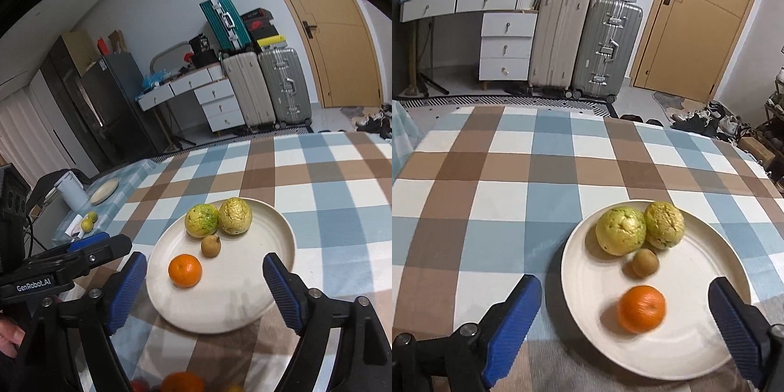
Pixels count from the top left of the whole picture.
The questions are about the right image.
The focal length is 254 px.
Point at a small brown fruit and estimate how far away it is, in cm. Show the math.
Location: (645, 262)
Endpoints: (635, 273), (654, 254)
Size in pixels = √((654 − 635)² + (273 − 254)²) = 27 px
Actual size ≈ 2.6 cm
Depth = focal length × actual size ÷ size in pixels = 254 × 2.6 ÷ 27 = 24.5 cm
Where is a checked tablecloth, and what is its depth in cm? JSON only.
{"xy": [500, 182], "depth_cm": 29.0}
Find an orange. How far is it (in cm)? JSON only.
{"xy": [642, 308], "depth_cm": 19.0}
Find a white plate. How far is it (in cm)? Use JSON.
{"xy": [718, 249], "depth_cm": 28.7}
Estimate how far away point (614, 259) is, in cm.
25.4
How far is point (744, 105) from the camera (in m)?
2.098
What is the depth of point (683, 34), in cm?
185.7
